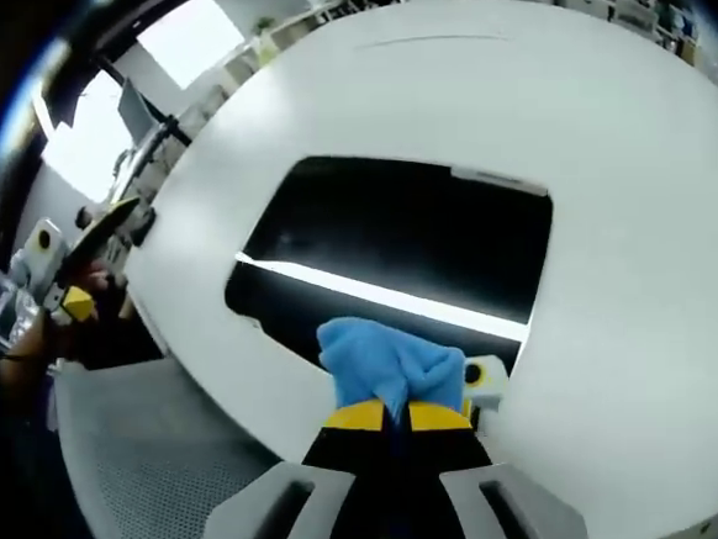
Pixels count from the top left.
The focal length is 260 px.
For this image, is the camera closer to the surface at (181, 190) or not, when compared with the surface at (515, 163)? Reply YES or NO. Answer: NO
Give me the depth of the surface at (383, 395). (Unit: centimetres) No need to be exact. Answer: The surface at (383, 395) sits about 10 cm away.
Which would the camera see as farther away: the surface at (552, 395) or the surface at (315, 143)? Answer: The surface at (315, 143), it's more distant.
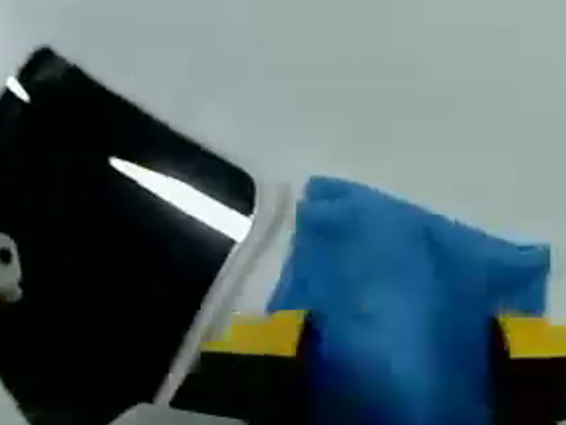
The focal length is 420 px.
For this image, is the camera closer to the surface at (378, 203) or not, when compared with the surface at (549, 22)? Reply YES or NO. Answer: YES
Give me the depth of the surface at (527, 151). (Unit: centimetres) No need to be exact. Answer: The surface at (527, 151) sits about 15 cm away.
Which would the camera see as farther away: the surface at (441, 275) or the surface at (257, 42)? Answer: The surface at (257, 42), it's more distant.
